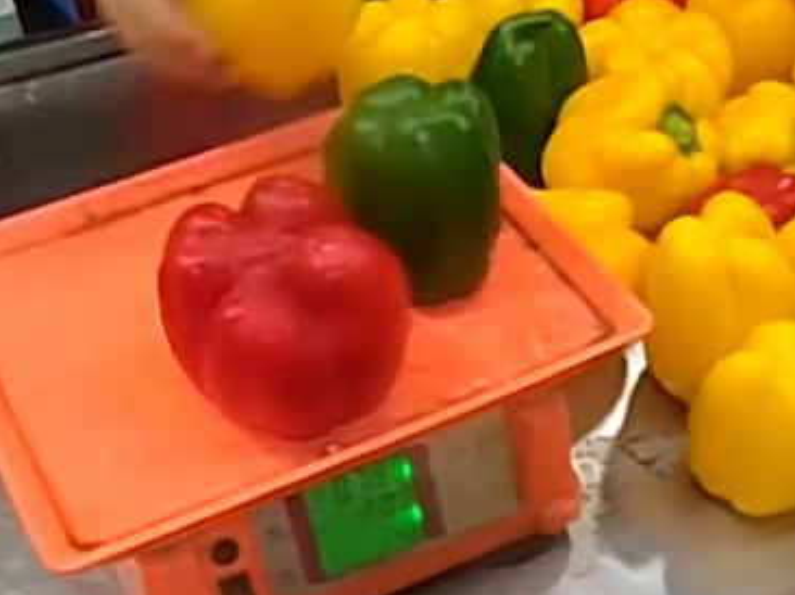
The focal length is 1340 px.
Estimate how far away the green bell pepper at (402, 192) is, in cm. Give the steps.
Edge pixels: (416, 77), (416, 306)
Physical size ≈ 10.8 cm
Size in pixels = 306 - 77 = 229 px
Depth = focal length · physical size / size in pixels = 1340 · 10.8 / 229 = 63.2 cm
